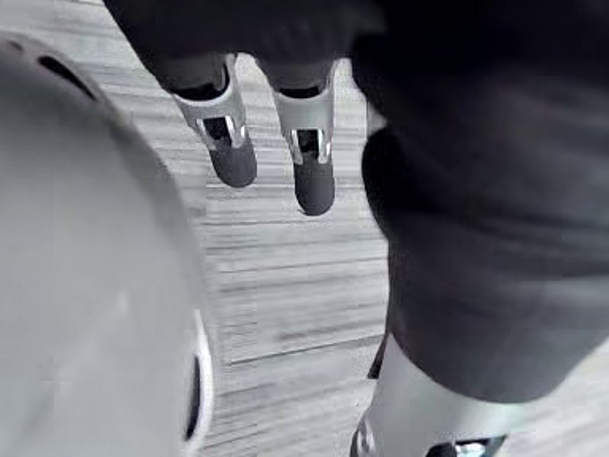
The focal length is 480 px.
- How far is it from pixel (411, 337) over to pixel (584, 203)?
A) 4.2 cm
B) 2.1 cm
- A)
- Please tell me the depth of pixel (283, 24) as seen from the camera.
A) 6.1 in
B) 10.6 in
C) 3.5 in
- C)
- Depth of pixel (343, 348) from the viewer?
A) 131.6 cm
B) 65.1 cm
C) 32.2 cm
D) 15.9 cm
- B)
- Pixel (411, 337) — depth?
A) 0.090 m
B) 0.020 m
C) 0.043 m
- A)
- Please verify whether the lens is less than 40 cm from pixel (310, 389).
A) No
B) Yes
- A)
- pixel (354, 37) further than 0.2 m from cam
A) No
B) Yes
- A)
